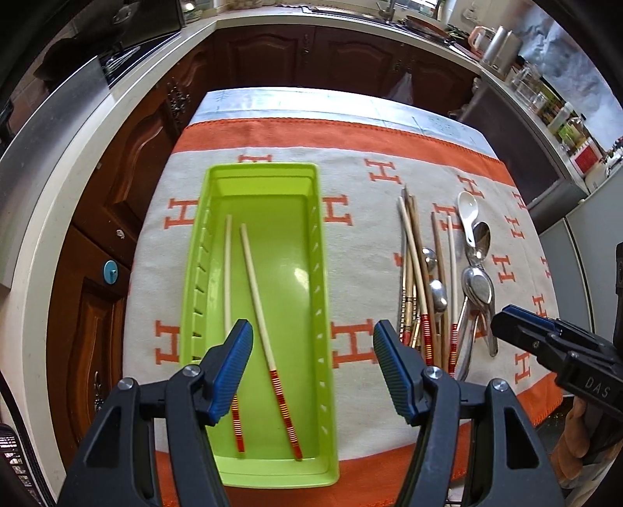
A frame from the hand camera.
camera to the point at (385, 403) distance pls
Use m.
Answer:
0.200 metres
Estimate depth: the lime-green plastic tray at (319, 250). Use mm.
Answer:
210 millimetres
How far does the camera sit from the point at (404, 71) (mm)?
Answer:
682 millimetres
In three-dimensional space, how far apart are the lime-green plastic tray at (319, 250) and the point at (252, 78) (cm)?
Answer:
90.7 centimetres
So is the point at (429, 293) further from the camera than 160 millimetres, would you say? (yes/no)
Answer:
yes
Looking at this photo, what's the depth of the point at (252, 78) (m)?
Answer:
0.714 metres
